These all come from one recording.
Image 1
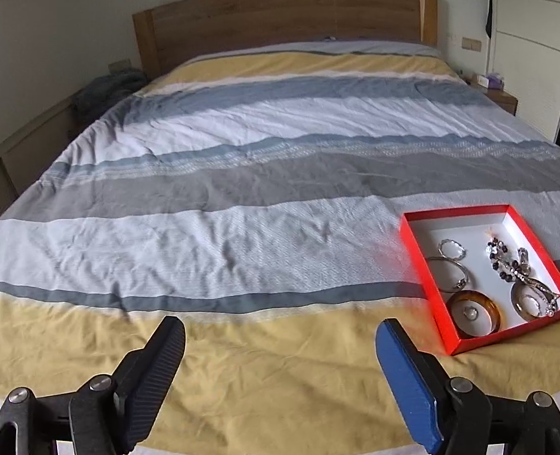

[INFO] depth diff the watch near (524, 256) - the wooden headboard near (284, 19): -114.8 cm
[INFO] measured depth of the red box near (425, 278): 33.8 cm
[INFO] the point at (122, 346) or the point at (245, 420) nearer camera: The point at (245, 420)
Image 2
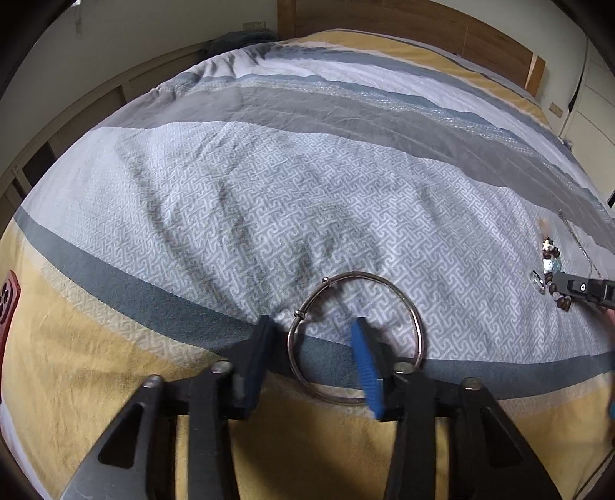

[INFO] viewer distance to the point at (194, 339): 9.3 cm
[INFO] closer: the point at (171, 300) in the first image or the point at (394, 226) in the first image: The point at (171, 300) in the first image
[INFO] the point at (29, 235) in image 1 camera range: 48.0 cm
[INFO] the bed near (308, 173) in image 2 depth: 16.5 cm
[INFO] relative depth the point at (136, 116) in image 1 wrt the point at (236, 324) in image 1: 73.6 cm
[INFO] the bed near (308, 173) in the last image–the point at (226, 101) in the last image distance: 21.4 cm
